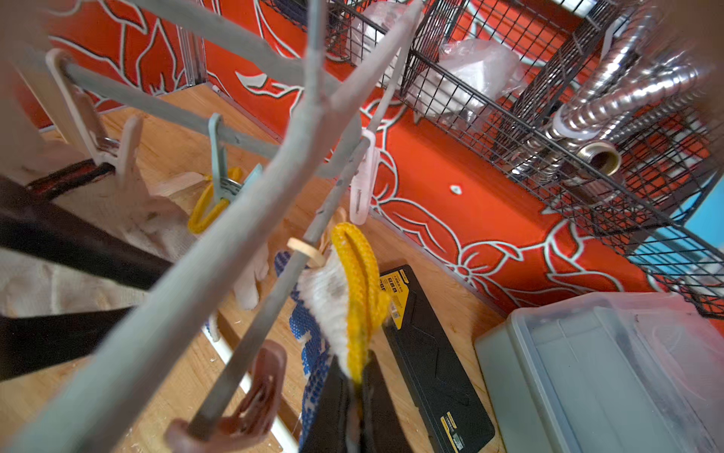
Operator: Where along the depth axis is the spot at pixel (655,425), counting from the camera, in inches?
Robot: I'd estimate 9 inches.
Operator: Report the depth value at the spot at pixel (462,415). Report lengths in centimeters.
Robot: Looks like 34 centimeters.
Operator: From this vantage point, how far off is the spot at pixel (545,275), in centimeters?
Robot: The depth is 43 centimeters.
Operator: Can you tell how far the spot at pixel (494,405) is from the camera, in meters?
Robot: I'd say 0.38 meters.
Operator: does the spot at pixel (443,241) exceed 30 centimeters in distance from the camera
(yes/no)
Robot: Yes
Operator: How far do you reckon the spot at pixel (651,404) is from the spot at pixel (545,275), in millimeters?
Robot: Close to 210 millimeters.
